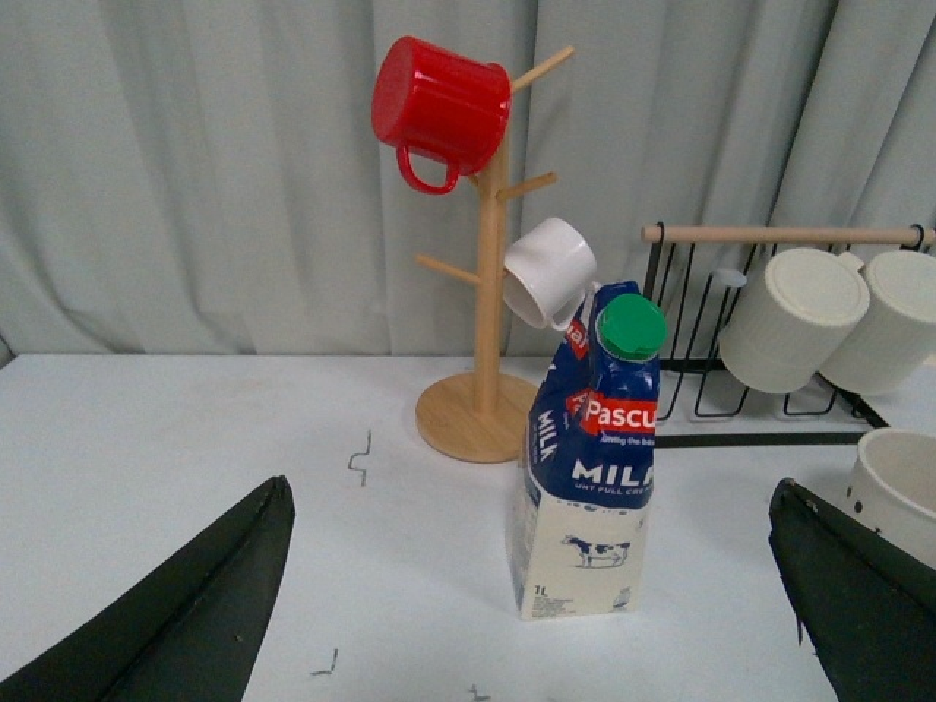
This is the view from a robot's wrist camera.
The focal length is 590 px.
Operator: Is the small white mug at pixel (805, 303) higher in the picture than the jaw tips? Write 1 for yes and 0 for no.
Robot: 1.
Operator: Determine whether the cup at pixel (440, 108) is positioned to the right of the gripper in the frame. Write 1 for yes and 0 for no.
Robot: 0
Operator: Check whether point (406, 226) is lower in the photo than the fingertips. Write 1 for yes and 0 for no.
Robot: 0.
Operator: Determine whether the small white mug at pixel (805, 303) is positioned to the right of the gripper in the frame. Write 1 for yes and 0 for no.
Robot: 1
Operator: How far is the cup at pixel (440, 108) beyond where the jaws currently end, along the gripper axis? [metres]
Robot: The cup at pixel (440, 108) is 0.310 metres ahead.
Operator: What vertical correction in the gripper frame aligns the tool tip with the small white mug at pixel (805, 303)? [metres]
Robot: You'd move 0.104 metres down.
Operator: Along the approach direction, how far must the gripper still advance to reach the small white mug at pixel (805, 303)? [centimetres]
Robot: Around 30.3 centimetres to go.
